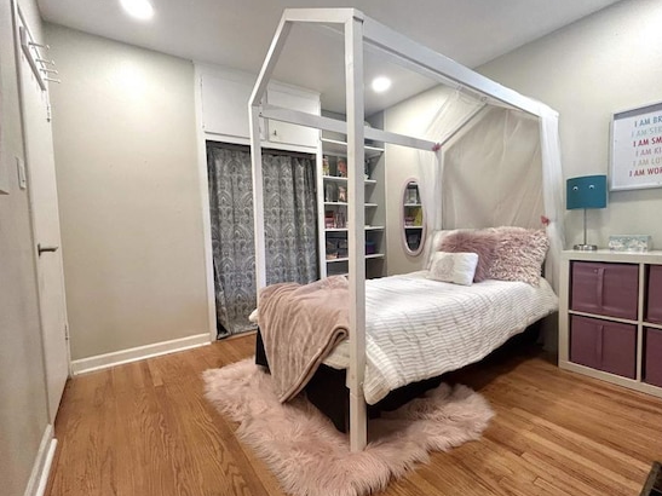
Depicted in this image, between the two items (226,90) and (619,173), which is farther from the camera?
(226,90)

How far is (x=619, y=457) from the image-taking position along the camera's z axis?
1328 millimetres

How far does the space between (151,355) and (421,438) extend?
2300mm

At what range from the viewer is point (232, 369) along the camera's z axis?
229 cm

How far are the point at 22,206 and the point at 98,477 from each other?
4.13ft

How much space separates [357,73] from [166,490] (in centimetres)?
187

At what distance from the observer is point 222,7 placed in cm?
215

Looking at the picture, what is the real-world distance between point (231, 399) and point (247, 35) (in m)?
2.66

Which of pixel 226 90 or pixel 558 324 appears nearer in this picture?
pixel 558 324

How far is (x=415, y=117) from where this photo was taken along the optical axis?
3.59 m

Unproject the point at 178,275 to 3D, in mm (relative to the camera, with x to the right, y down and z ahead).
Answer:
(-1361, 245, 2822)

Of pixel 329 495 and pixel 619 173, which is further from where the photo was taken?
pixel 619 173

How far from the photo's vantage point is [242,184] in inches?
125

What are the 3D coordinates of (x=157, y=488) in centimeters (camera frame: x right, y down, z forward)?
(-70, 98, 129)

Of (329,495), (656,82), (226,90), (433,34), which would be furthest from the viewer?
(226,90)

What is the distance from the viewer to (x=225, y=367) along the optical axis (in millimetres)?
2408

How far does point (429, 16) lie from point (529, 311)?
7.42 ft

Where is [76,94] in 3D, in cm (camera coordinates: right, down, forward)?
(-189, -114, 237)

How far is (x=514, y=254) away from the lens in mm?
2437

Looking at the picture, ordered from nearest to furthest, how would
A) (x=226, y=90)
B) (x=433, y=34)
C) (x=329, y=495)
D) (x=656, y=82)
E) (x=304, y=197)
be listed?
1. (x=329, y=495)
2. (x=656, y=82)
3. (x=433, y=34)
4. (x=226, y=90)
5. (x=304, y=197)

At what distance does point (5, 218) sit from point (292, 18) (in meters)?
1.48

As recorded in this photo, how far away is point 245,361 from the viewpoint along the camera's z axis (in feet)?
8.12

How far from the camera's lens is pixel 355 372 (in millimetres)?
1339
